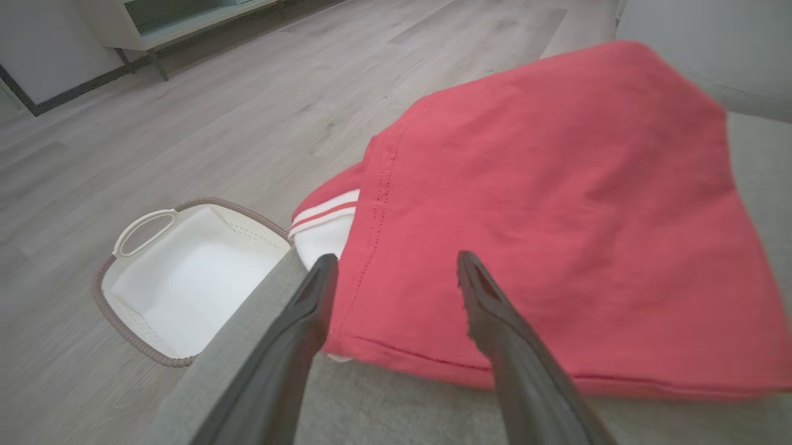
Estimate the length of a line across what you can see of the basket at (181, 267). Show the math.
True size ≈ 24.8 cm
Opposite edges: (123, 336), (236, 205)
Size in pixels = √((236 - 123)² + (336 - 205)²) = 173 px
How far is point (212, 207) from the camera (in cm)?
55.6
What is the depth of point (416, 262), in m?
0.147
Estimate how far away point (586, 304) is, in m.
0.122
